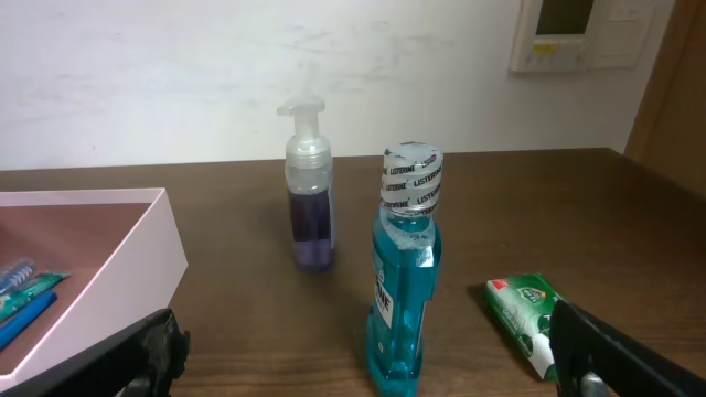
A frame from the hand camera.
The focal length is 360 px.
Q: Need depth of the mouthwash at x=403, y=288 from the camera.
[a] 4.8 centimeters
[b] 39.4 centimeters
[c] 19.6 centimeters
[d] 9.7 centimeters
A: [c] 19.6 centimeters
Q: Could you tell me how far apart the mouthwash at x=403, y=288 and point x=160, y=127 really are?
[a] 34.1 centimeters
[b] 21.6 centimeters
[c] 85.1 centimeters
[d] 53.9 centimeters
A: [d] 53.9 centimeters
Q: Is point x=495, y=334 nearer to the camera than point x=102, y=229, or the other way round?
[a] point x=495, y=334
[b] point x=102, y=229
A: [a] point x=495, y=334
